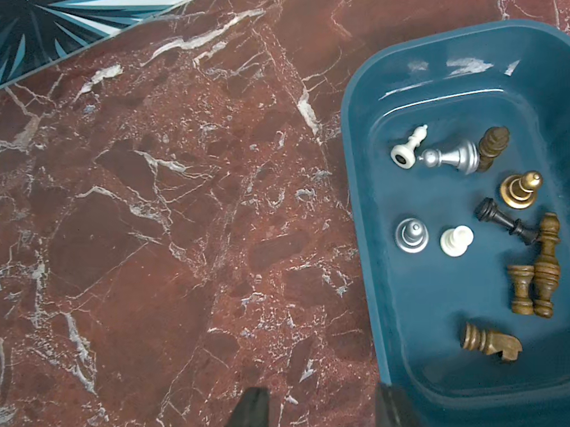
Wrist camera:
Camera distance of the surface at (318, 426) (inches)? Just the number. 11.0
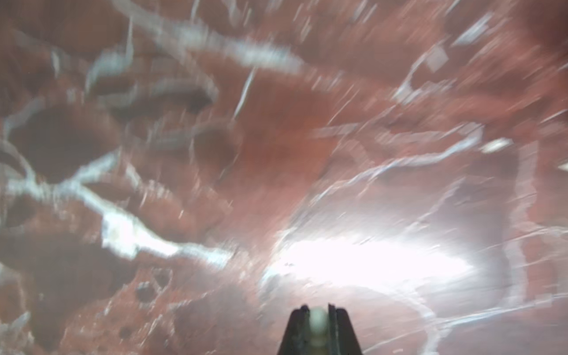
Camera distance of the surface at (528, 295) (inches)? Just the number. 6.6
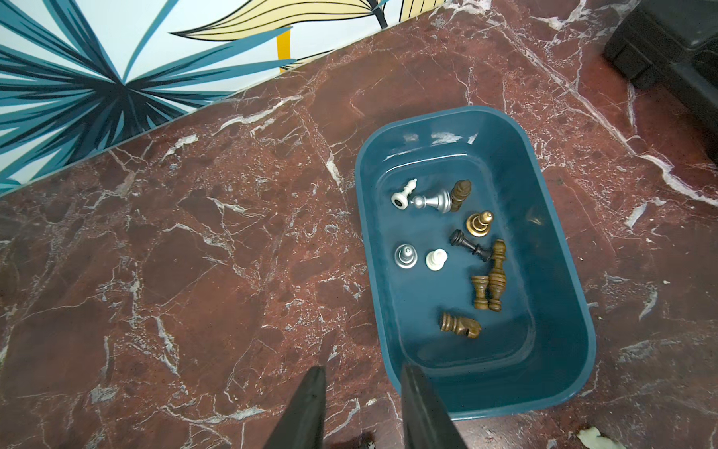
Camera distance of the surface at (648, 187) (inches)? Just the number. 11.3
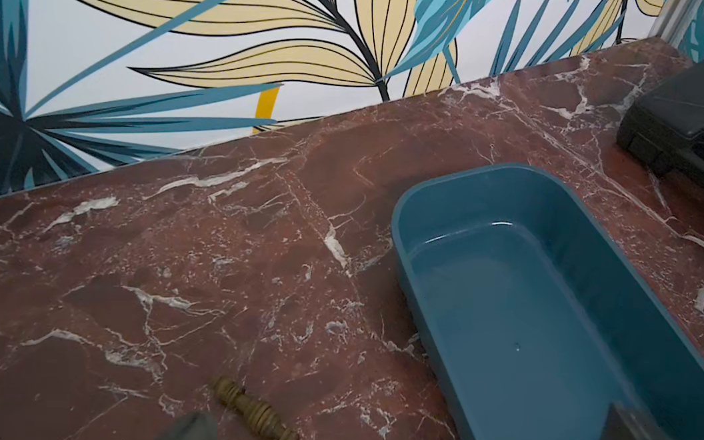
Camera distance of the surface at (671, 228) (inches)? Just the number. 16.8
